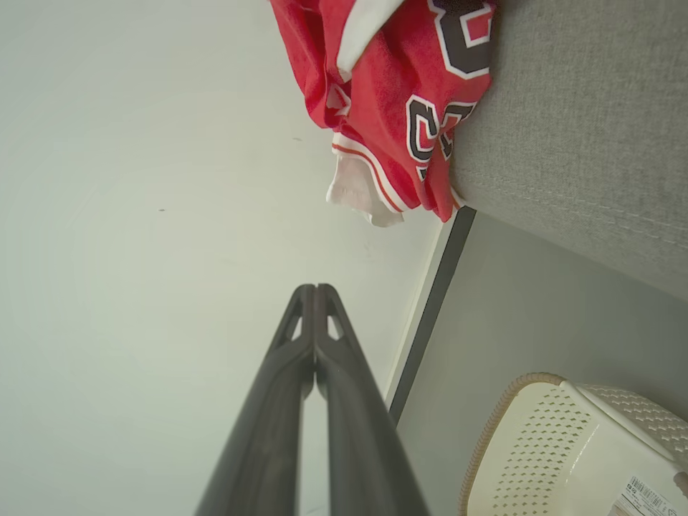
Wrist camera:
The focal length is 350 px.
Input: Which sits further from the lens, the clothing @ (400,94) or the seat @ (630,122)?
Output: It would be the clothing.
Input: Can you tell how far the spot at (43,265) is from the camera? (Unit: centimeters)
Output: That's 57.3cm.
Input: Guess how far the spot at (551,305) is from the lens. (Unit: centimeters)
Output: Looks like 53.2cm.
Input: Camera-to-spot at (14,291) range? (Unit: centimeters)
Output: Close to 57.7cm.
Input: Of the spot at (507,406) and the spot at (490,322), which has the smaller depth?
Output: the spot at (507,406)
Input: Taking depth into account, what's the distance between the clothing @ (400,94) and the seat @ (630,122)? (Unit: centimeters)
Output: Around 11.7cm.
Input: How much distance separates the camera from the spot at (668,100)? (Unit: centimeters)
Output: Estimated at 12.4cm.
